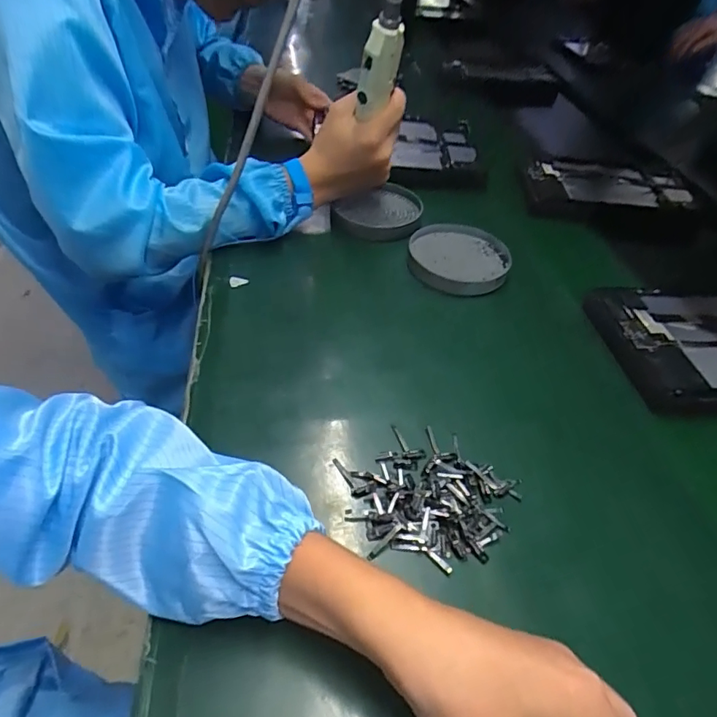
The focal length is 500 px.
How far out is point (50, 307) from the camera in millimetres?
1713

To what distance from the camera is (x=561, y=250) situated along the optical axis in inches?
27.39

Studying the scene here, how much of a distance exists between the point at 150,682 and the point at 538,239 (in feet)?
2.18

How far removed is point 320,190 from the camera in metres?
0.59

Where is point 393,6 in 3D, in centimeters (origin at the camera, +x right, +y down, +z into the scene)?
(3.3, -33.5, 47.3)

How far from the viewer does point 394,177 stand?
67.4cm

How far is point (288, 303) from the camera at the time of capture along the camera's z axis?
0.60 m

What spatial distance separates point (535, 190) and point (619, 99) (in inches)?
36.67

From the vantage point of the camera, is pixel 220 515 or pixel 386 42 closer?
pixel 220 515

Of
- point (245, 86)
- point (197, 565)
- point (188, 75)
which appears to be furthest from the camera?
point (245, 86)

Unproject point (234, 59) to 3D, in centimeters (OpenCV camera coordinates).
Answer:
(-21.1, -50.7, 84.3)

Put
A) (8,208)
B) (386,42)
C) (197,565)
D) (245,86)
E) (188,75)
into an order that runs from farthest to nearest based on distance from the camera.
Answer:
(245,86)
(188,75)
(8,208)
(386,42)
(197,565)

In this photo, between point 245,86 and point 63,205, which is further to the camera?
point 245,86

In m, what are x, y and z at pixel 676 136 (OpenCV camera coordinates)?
(0.766, -0.535, 1.197)

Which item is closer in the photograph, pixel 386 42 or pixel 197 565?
pixel 197 565

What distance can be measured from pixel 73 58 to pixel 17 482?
1.329 feet

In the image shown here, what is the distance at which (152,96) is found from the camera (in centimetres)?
55.9

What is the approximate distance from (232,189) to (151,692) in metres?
0.43

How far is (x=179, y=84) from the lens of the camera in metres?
0.71

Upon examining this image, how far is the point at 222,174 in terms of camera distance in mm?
541

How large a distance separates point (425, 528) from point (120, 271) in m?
0.41

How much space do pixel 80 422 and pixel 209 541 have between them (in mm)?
115

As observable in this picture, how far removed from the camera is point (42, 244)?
0.64 meters
